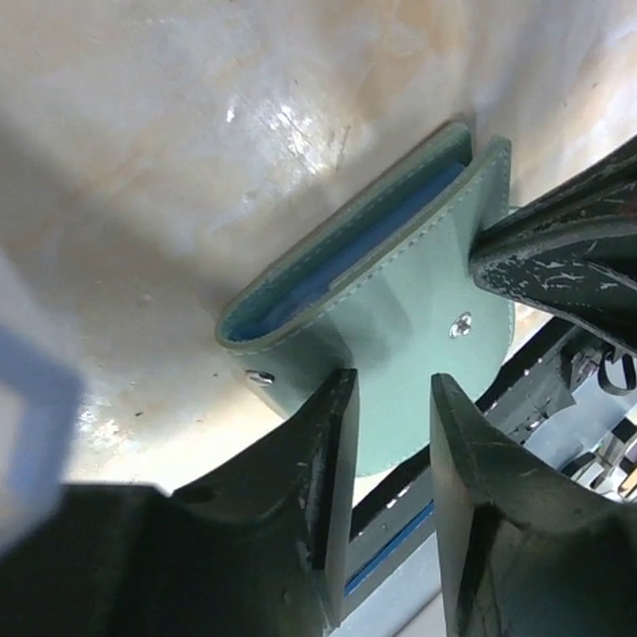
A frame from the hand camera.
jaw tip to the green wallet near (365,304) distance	3 cm
